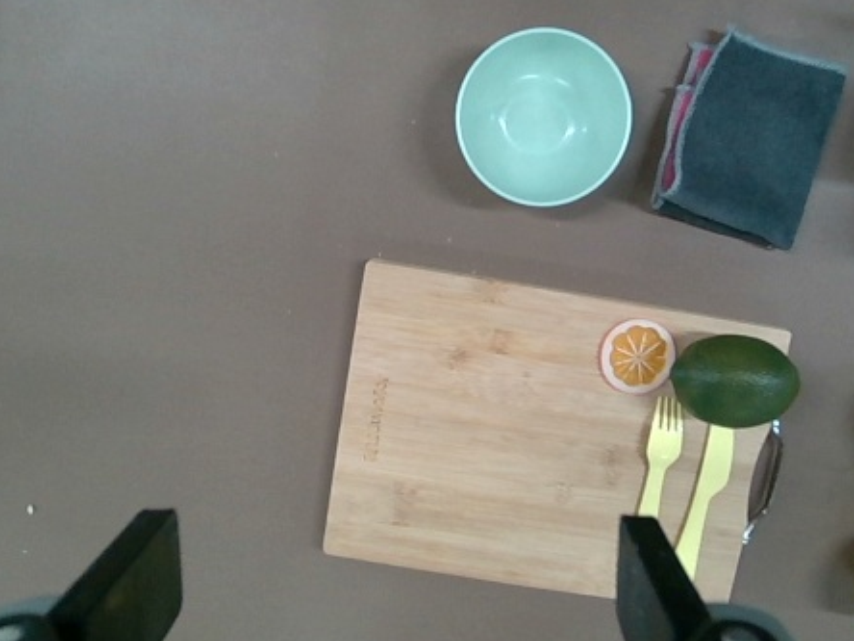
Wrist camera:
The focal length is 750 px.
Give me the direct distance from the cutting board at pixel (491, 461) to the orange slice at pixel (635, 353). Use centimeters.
13.9 centimeters

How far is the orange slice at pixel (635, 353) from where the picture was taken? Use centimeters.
56.3 centimeters

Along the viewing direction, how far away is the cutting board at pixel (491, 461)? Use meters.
0.579 meters

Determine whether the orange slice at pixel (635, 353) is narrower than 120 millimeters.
yes

